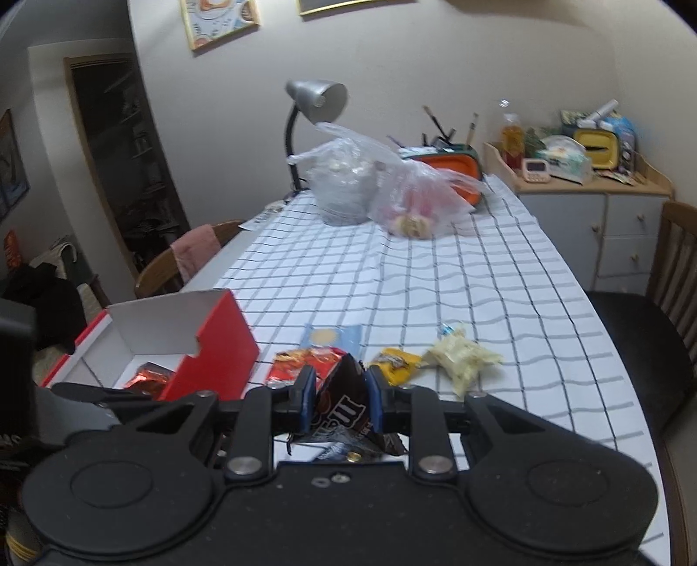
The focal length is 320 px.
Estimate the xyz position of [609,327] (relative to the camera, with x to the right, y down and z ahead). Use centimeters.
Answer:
(74.2, 8.7, 67.3)

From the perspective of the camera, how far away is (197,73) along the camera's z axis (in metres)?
0.956

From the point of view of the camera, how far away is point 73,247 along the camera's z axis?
1.513 m

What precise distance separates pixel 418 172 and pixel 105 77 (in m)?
3.366

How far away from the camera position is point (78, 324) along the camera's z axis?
137.3 centimetres

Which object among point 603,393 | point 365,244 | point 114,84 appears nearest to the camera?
point 603,393

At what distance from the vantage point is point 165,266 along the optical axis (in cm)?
88.1

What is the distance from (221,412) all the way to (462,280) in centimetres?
45.8

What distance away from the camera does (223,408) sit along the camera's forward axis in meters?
0.087

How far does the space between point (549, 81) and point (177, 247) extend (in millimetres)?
1353

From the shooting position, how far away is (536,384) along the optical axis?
11.58 inches

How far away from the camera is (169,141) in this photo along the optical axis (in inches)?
44.91

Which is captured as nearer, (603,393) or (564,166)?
(603,393)

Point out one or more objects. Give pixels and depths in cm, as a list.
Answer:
- counter (501, 278): 46.5 cm
- grey desk lamp (315, 101): 72.2 cm

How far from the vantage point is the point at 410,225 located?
2.078ft

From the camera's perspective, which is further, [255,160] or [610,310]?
[255,160]

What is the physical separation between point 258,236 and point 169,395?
24.25 inches

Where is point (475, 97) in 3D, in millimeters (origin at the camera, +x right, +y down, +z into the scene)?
(437, -657, 858)
